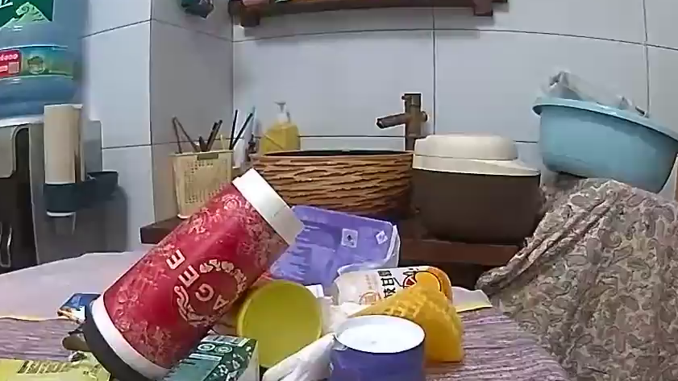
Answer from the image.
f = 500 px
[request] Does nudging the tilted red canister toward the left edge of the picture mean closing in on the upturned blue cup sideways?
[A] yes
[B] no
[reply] B
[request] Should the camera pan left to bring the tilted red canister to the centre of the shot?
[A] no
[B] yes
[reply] B
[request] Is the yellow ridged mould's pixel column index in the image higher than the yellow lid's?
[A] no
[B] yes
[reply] B
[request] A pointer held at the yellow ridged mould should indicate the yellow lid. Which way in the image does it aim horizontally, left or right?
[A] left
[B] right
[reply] A
